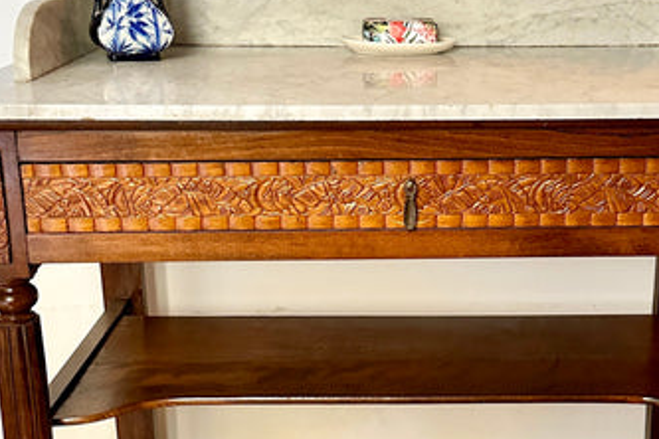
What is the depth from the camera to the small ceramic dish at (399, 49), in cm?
170.4
